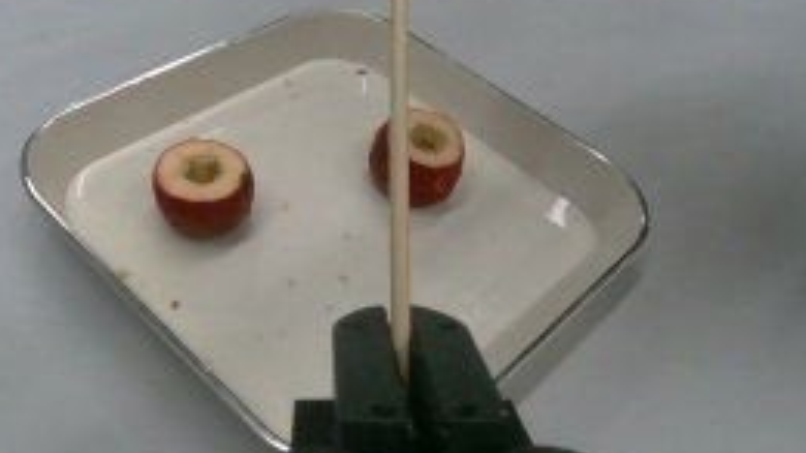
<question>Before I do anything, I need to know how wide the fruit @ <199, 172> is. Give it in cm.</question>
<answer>About 2.8 centimeters.</answer>
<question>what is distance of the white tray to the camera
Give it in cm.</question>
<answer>About 22.0 centimeters.</answer>
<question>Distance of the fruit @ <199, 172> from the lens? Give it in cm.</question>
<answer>About 20.2 centimeters.</answer>
